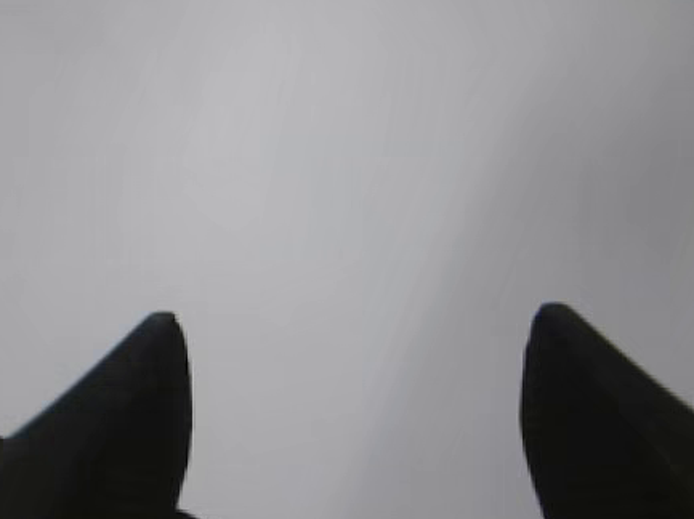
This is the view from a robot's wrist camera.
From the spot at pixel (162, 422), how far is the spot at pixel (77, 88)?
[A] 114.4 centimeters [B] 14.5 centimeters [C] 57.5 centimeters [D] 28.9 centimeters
[D] 28.9 centimeters
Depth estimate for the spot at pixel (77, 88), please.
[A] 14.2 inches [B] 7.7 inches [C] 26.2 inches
[A] 14.2 inches
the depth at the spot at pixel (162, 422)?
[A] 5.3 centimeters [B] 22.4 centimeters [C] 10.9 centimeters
[C] 10.9 centimeters
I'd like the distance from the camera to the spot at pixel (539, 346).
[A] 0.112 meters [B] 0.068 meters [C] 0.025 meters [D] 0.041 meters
[A] 0.112 meters
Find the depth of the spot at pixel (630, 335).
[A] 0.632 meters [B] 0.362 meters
[B] 0.362 meters
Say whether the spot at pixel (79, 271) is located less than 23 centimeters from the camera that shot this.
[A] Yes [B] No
[B] No
